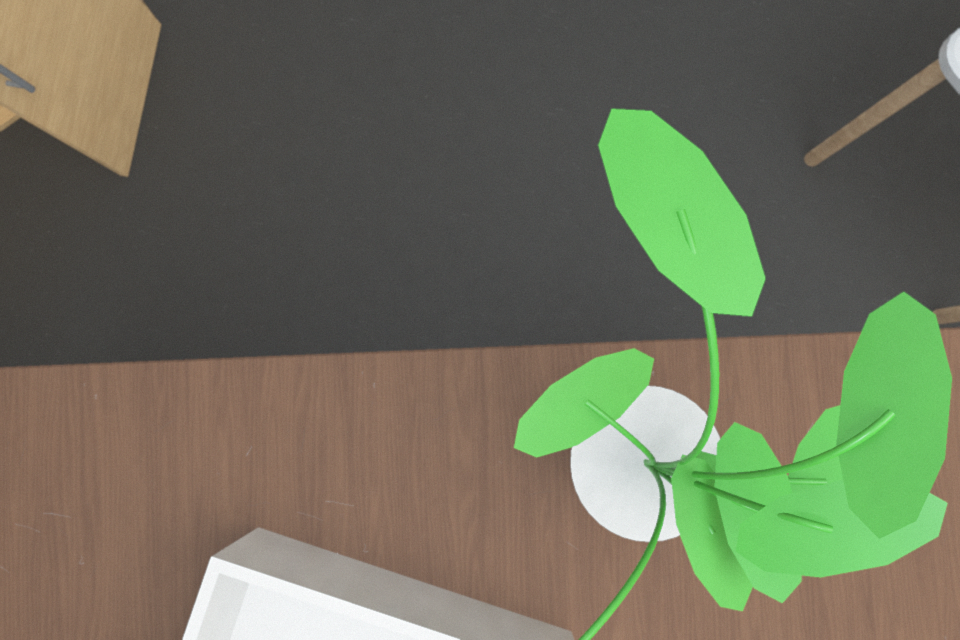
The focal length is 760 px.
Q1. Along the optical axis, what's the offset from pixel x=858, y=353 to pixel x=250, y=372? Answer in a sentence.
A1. That's about 14.2 inches.

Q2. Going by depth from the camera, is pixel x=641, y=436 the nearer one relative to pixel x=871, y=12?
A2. Yes

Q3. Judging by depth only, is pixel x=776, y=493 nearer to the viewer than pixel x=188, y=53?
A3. Yes

